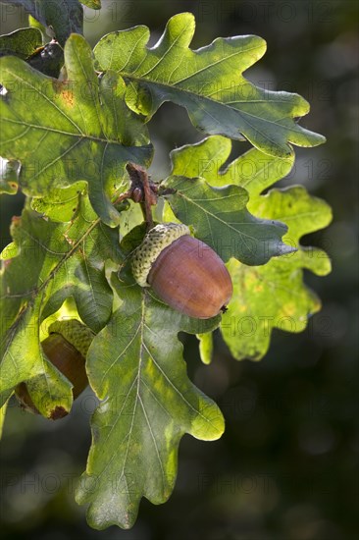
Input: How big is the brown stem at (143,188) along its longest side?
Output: About 0.7 inches.
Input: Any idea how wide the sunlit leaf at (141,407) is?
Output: About 1.2 inches.
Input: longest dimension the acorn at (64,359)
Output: About 1.0 inches.
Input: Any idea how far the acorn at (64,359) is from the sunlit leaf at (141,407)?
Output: About 1.0 inches.
